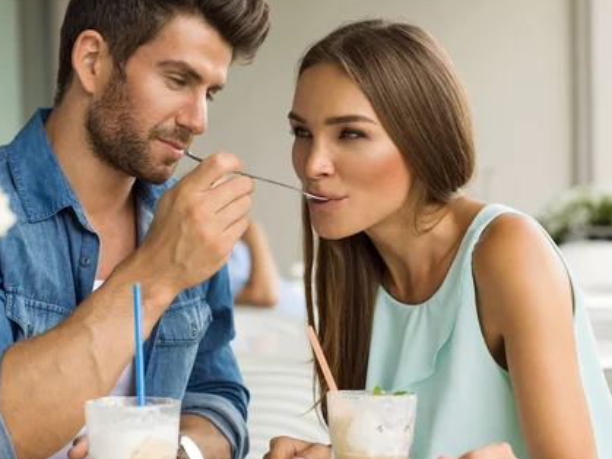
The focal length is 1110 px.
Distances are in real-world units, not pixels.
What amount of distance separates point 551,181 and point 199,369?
7.78 meters

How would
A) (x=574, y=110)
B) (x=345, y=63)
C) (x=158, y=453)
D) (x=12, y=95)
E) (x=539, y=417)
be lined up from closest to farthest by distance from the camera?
(x=158, y=453) < (x=539, y=417) < (x=345, y=63) < (x=12, y=95) < (x=574, y=110)

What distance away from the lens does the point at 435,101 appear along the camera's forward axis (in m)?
1.76

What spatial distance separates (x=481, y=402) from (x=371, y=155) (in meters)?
0.41

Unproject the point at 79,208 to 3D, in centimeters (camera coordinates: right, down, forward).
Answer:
(-38, -4, 187)

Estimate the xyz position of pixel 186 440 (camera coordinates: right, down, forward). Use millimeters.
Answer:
(-193, 341, 1773)

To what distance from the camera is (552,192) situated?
31.1 ft

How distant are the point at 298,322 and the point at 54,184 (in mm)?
2370

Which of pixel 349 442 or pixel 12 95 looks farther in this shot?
pixel 12 95

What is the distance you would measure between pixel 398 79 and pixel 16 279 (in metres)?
0.68

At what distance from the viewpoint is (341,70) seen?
176 cm

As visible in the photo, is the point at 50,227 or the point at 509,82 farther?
the point at 509,82

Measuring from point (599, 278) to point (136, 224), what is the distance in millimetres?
4480

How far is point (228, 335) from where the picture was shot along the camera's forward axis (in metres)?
2.12

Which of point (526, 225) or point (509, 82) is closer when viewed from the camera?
point (526, 225)

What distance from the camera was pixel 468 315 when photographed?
1.64 metres

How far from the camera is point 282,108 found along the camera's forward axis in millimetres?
9663

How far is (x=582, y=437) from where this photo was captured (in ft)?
4.78

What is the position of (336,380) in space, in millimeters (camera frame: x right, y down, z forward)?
(54, 264, 1930)

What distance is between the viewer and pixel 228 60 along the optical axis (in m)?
2.10

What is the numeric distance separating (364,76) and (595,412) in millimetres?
617

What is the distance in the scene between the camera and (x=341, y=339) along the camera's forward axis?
1926 mm

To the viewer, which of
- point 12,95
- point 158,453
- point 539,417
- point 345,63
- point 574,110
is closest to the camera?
point 158,453
